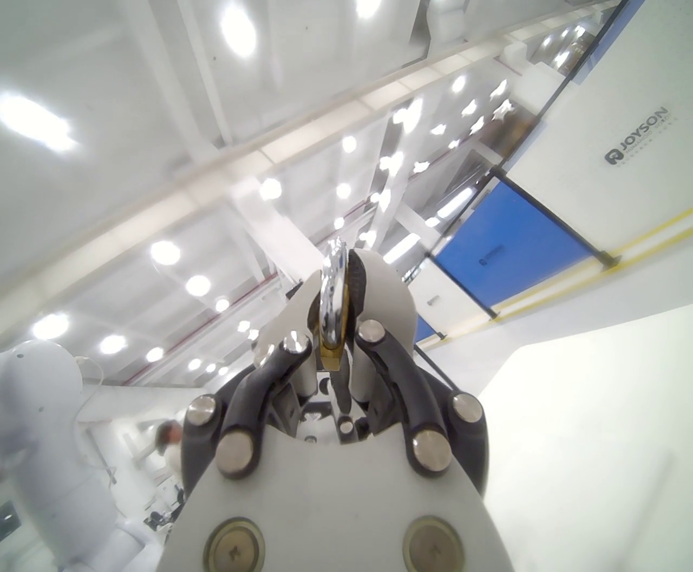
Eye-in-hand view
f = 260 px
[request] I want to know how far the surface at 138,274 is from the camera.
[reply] 4.30m
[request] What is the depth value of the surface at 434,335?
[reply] 4.45m
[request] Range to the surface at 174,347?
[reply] 6.17m
